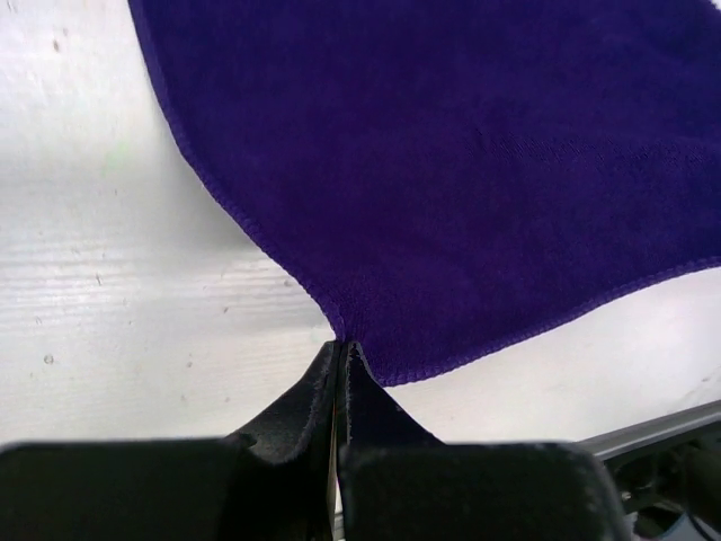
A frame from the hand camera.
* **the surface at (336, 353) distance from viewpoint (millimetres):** 131
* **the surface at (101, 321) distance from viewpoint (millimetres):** 218
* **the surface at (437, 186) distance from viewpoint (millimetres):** 227
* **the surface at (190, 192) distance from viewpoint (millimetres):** 216
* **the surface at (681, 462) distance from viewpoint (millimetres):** 429
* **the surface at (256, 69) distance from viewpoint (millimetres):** 203
